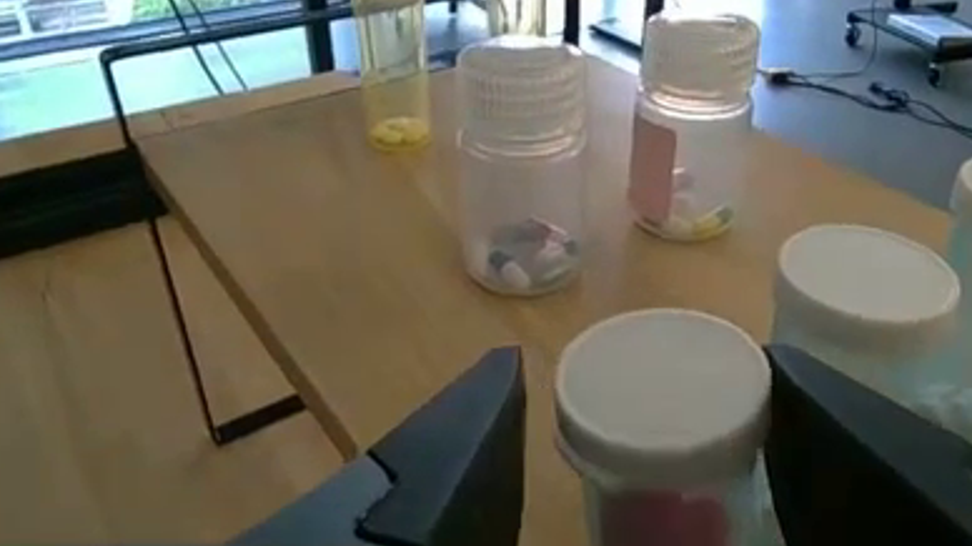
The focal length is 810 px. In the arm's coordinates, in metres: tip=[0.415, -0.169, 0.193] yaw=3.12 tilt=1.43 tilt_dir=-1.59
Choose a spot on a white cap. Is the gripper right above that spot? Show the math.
White cap: pixel (665, 376)
Spot straight below the gripper: (655, 375)
Error right in the picture ≈ 0.000 m
Error up in the picture ≈ -0.008 m
Picture right, in the arm's axes = (cos(yaw), sin(yaw)) = (cos(3.12), sin(3.12)) = (-1.000, 0.022)
Picture up, in the arm's axes = (-sin(yaw), cos(yaw)) = (-0.022, -1.000)
Move = error right * picture right + error up * picture up = 0.000 * (-1.000, 0.022) + (-0.008) * (-0.022, -1.000) = (0.000, 0.008) m
Target = tip + move = (0.415, -0.169) + (0.000, 0.008) = (0.415, -0.161) m
Distance to move = sqrt(0.000^2 + 0.008^2) = 0.008 m
Lined up (within 0.02 m)? 0.008 < 0.02, so yes
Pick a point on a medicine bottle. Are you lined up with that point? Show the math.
Medicine bottle: pixel (697, 71)
Spot straight below the gripper: (655, 375)
Error right in the picture ≈ 0.022 m
Error up in the picture ≈ 0.130 m
Picture right, in the arm's axes = (cos(yaw), sin(yaw)) = (cos(3.12), sin(3.12)) = (-1.000, 0.022)
Picture up, in the arm's axes = (-sin(yaw), cos(yaw)) = (-0.022, -1.000)
Move = error right * picture right + error up * picture up = 0.022 * (-1.000, 0.022) + 0.130 * (-0.022, -1.000) = (-0.025, -0.130) m
Target = tip + move = (0.415, -0.169) + (-0.025, -0.130) = (0.390, -0.299) m
Distance to move = sqrt((-0.025)^2 + (-0.130)^2) = 0.132 m
Lined up (within 0.02 m)? 0.132 >= 0.02, so no
